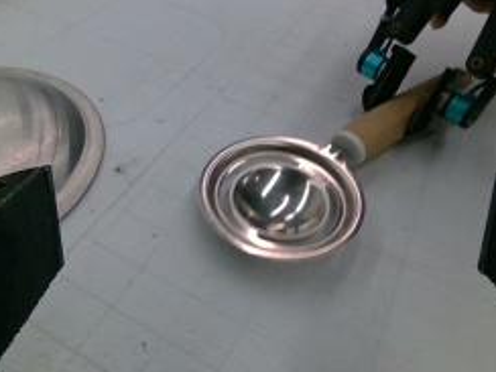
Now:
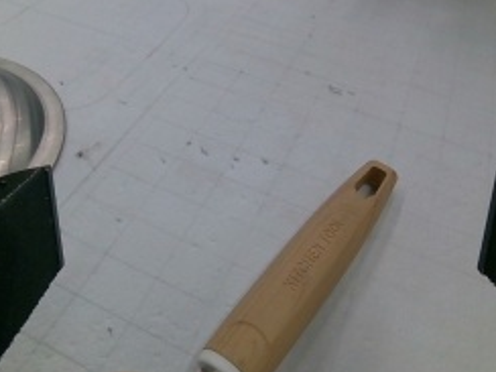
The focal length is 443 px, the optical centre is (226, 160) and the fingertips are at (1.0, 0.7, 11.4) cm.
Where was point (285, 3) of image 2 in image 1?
[319, 29]
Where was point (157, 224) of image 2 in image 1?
[191, 242]
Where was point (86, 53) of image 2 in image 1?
[125, 72]
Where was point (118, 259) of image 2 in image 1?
[154, 274]
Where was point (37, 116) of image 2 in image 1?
[76, 131]
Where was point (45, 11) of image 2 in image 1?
[87, 30]
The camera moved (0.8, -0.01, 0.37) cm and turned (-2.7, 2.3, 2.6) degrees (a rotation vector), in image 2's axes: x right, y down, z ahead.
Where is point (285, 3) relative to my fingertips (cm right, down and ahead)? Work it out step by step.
In image 1: (319, 29)
Lens distortion: small
With the camera's turn undone = (319, 29) rotated by (2.7, -2.3, -2.6) degrees = (295, 3)
Shift in x = 295 - 285 = 10 px
Pixels from centre = 295 - 226 = 69 px
Depth = (focal length · move right - pixels from centre · move ahead) / shift = (443 · 0.8 - 69 · 0.37) / 10 = (354.4 - 25.53) / 10 = 328.87 / 10 = 32.9 cm
Right of the camera = (x - centre x) · depth / focal length = (285 - 226) · 32.9 / 443 = 4.4 cm
Down from the camera = (y - centre y) · depth / focal length = (3 - 160) · 32.9 / 443 = -11.7 cm
From the fingertips = (right, down, depth) - fingertips = (4.4, -11.7, 32.9) - (1.0, 0.7, 11.4) = (3.4, -12.4, 21.5) cm
Between the fingers? no
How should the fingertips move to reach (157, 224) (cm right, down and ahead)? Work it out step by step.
In image 1: (191, 242)
Lens distortion: small
With the camera's turn undone = (191, 242) rotated by (2.7, -2.3, -2.6) degrees = (177, 223)
Shift in x = 177 - 157 = 20 px
Pixels from centre = 177 - 226 = -49 px
Depth = (focal length · move right - pixels from centre · move ahead) / shift = (443 · 0.8 - (-49) · 0.37) / 20 = (354.4 - (-18.13)) / 20 = 372.53 / 20 = 18.6 cm
Right of the camera = (x - centre x) · depth / focal length = (157 - 226) · 18.6 / 443 = -2.9 cm
Down from the camera = (y - centre y) · depth / focal length = (224 - 160) · 18.6 / 443 = 2.7 cm
From the fingertips = (right, down, depth) - fingertips = (-2.9, 2.7, 18.6) - (1.0, 0.7, 11.4) = (-3.9, 2.0, 7.2) cm
Between the fingers? no
